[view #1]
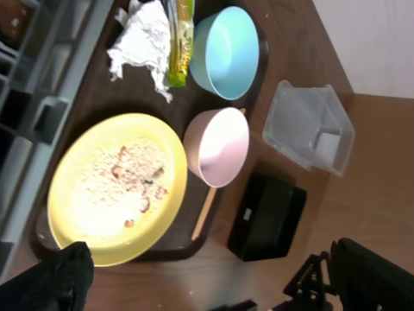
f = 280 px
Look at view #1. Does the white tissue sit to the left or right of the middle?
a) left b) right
a
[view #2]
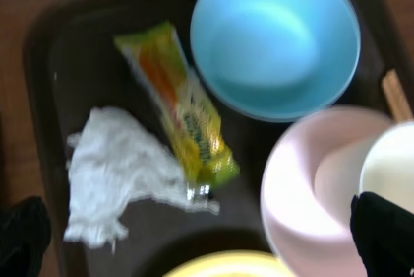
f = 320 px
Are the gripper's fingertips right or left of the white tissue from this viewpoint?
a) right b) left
a
